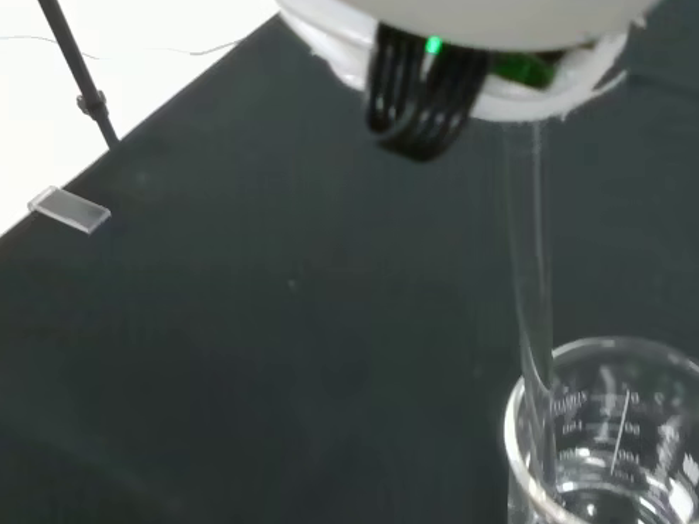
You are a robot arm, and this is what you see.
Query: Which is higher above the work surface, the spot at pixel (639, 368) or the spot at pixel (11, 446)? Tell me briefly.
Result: It's the spot at pixel (639, 368).
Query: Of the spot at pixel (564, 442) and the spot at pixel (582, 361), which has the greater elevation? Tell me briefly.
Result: The spot at pixel (582, 361) is higher.
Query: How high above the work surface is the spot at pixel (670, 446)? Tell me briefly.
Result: It's 5.6 centimeters up.
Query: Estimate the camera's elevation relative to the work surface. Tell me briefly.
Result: It's 30.5 centimeters up.
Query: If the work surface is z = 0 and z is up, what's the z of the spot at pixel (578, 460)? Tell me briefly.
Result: Its height is 3.5 centimeters.
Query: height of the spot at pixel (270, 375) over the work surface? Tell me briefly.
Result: It's 0.0 centimeters up.
